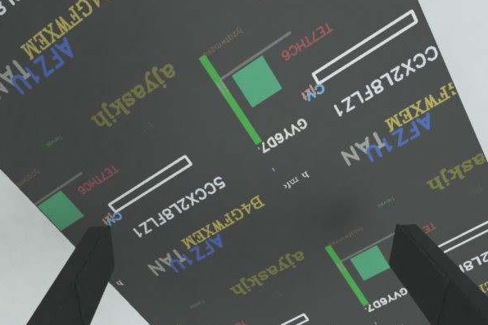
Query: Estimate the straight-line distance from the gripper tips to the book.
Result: 35 mm
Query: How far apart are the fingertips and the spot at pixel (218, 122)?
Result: 41 mm
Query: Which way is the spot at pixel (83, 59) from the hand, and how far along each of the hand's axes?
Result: 52 mm left, 52 mm up and 25 mm forward
